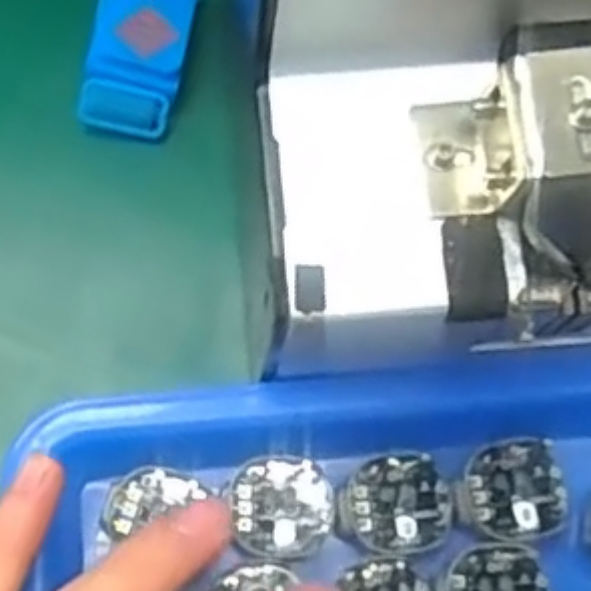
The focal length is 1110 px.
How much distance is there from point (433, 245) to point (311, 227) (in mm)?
25

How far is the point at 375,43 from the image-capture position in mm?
236

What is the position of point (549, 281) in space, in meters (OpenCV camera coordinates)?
(0.051, -0.003, 0.231)

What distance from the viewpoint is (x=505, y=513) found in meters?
0.282

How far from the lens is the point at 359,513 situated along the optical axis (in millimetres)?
278

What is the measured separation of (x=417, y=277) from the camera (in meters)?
0.225

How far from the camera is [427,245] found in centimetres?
22.7

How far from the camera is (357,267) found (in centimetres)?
22.5

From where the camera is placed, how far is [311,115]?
0.233 meters

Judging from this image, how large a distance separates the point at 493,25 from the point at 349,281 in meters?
0.063

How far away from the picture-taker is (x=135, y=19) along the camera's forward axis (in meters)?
0.309

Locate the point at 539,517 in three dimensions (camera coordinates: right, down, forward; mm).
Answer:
(60, 56, 283)

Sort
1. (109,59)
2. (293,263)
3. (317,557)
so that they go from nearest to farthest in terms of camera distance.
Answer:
(293,263) → (317,557) → (109,59)

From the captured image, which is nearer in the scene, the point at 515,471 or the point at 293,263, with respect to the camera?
the point at 293,263

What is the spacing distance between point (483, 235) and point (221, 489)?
0.095m

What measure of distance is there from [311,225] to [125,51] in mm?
106

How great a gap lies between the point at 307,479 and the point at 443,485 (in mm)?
34

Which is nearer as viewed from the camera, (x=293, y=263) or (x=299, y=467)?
(x=293, y=263)

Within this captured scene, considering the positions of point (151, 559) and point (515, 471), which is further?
point (515, 471)

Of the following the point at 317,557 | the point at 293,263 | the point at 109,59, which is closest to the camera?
the point at 293,263

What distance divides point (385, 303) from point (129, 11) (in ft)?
0.440

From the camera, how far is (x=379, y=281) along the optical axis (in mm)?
225

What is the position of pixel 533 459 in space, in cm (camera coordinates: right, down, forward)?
(6.0, 4.1, 28.6)
